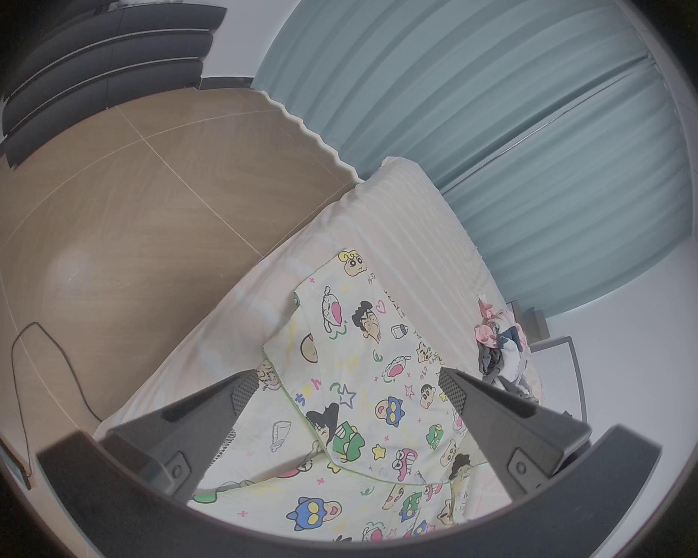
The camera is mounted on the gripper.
Input: What is the distance between the spot at 263,340 and the spot at 503,273, measured point to point? (Unit: cm)
Output: Straight line: 182.8 cm.
Input: In terms of distance from the camera, does the spot at 188,370 exceed the spot at 386,446?
Output: No.
Input: How far is the spot at 455,391 from where the picture was taken? (Unit: cm)
Output: Close to 7.6 cm.
Input: Camera distance of the spot at 264,162? (Unit: cm)
Output: About 84.5 cm.
